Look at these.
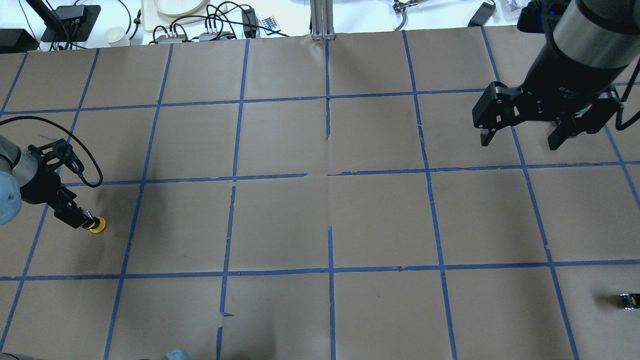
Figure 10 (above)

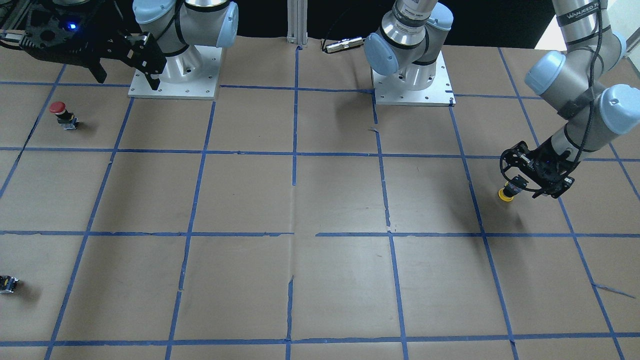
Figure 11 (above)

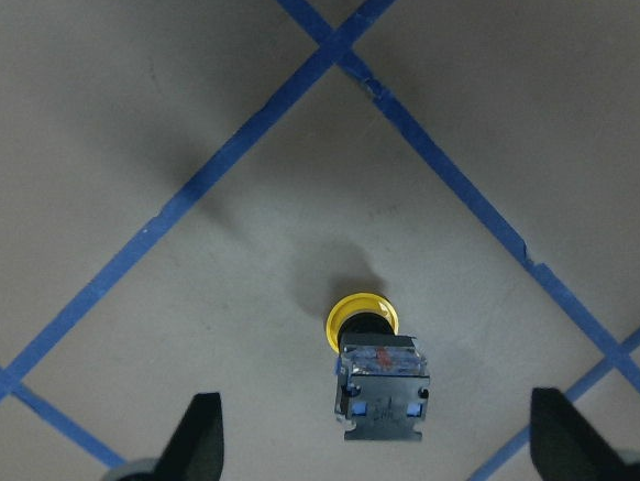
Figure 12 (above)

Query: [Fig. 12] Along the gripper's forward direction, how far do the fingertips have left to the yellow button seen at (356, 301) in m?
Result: Roughly 0.094 metres.
